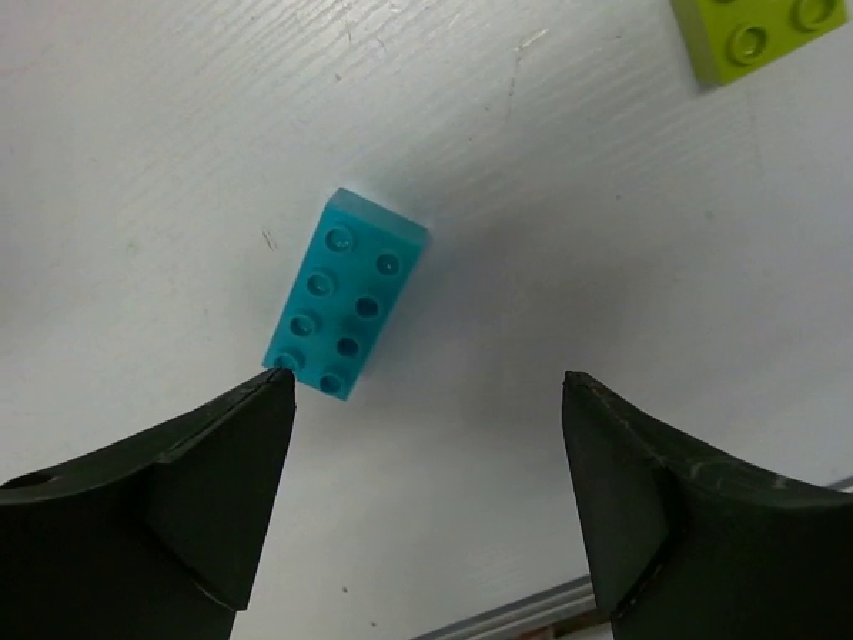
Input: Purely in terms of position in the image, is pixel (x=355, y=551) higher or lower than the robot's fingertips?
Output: lower
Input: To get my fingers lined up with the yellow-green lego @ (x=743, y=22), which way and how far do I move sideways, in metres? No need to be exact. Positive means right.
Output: +0.08
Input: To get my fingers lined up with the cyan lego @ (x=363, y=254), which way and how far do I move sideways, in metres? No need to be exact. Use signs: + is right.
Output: -0.02
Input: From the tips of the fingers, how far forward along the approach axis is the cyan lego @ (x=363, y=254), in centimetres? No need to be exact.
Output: 4
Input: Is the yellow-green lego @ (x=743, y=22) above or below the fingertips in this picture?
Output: above
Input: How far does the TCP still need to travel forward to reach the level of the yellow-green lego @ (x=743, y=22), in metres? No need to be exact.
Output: 0.06
